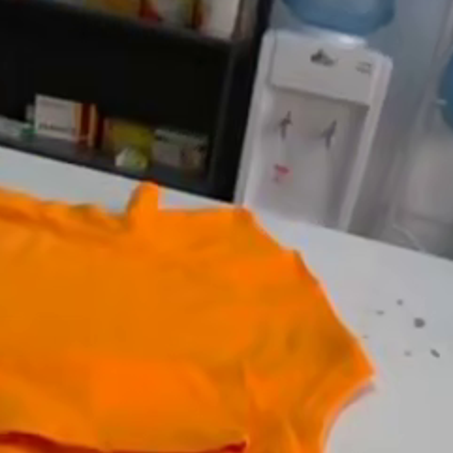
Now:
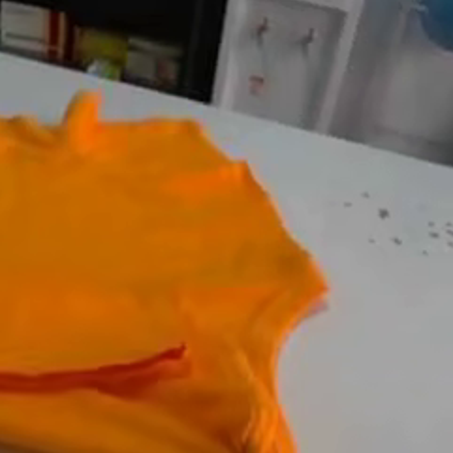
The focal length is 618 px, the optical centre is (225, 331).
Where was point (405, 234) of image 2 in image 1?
[442, 344]
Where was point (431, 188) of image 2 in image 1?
out of view
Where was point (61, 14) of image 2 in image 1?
[92, 106]
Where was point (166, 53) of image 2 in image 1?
[191, 143]
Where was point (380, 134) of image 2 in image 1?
[403, 219]
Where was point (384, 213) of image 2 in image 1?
[420, 322]
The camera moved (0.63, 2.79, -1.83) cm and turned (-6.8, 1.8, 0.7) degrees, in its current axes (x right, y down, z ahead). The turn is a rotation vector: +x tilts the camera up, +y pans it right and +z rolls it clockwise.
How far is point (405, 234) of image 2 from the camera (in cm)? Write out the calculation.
In image 1: (442, 344)
Lens distortion: small
Without the rotation = (442, 344) rotated by (6.8, -1.8, -0.7) degrees = (421, 268)
Shift in y = 268 - 234 = 34 px
Pixels from centre = 268 - 331 = -63 px
Depth = (focal length * move down - pixels from centre * move ahead) / shift = (618 * 2.79 - (-63) * (-1.83)) / 34 = (1724.22 - 115.29) / 34 = 1608.93 / 34 = 47.3 cm
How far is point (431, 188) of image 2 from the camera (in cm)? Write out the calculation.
In image 1: out of view, so can't triangulate
Estimated depth: about 54.4 cm
